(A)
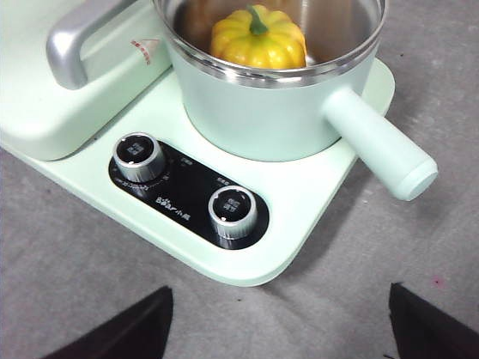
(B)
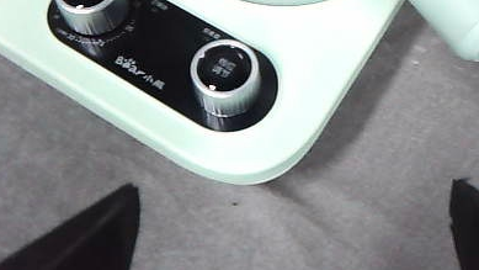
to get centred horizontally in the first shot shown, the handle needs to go left.
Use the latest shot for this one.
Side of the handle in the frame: right.
